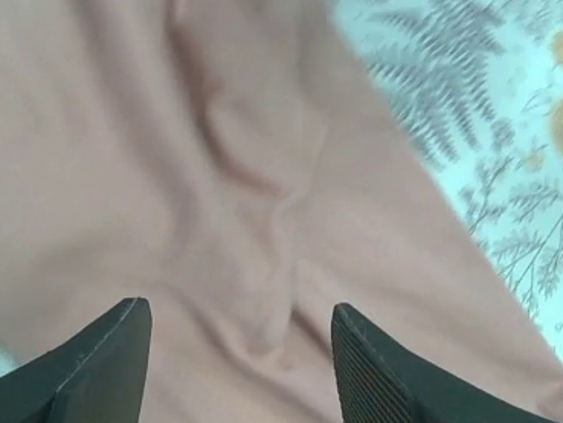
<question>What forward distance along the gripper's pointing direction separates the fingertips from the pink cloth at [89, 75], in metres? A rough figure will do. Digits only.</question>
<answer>0.16</answer>
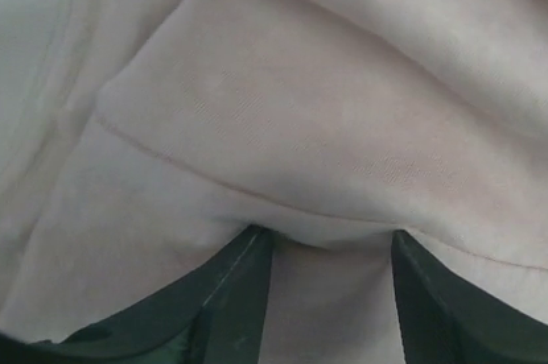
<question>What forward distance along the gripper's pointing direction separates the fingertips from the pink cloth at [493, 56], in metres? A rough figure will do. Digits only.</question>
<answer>0.03</answer>
